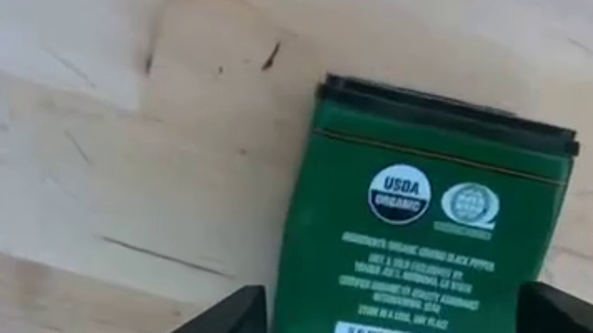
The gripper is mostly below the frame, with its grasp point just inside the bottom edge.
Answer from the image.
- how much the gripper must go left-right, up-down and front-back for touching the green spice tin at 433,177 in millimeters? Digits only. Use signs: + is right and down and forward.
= [6, -25, 14]
